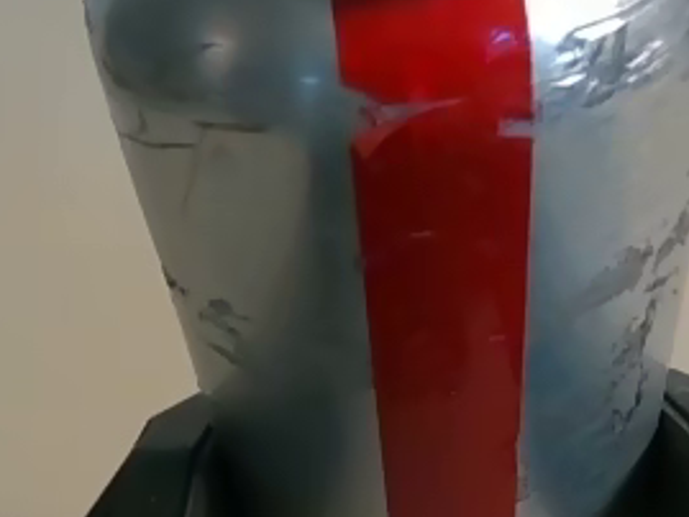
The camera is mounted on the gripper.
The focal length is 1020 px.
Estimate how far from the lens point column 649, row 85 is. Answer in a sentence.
Point column 649, row 85 sits about 0.074 m away.

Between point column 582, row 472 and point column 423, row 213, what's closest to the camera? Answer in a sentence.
Point column 423, row 213 is nearer the lens.

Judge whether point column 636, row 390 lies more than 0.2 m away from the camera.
no

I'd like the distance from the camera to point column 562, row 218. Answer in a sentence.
That's 0.076 m.

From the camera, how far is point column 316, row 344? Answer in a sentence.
The depth is 0.083 m.

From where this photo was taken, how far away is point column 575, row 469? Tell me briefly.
About 0.094 m from the camera.

